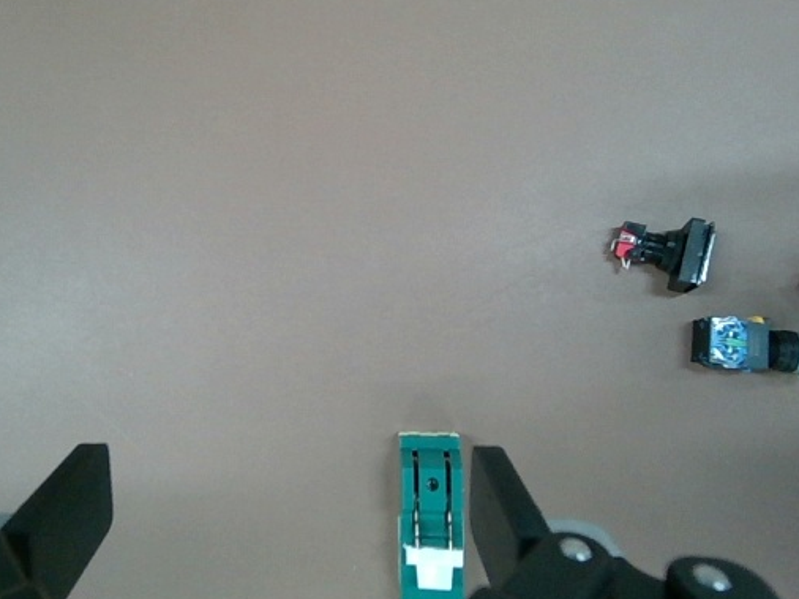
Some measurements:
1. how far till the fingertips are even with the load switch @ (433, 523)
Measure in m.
The load switch @ (433, 523): 0.241 m.
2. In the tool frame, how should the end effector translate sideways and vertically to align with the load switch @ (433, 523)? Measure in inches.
You'd move 3.2 in to the right and 5.8 in down.
